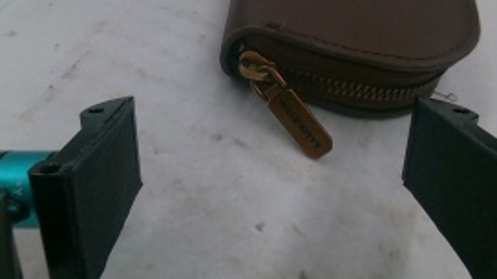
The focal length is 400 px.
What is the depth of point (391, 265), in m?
0.112
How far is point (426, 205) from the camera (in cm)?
9.1
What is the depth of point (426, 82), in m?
0.128
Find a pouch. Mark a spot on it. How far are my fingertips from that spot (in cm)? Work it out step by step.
Where the fingertips would meet: pixel (271, 144), depth ≈ 11.4 cm
Pouch: pixel (351, 19), depth ≈ 12.6 cm
Forward = object depth - fingertip depth = 12.6 - 11.4 = 1.2 cm
Right of the fingertips ≈ 2.7 cm
Down from the fingertips ≈ -3.9 cm
Total distance = √(forward² + right² + down²) = √(1.2² + 2.7² + (-3.9)²) = 4.9 cm
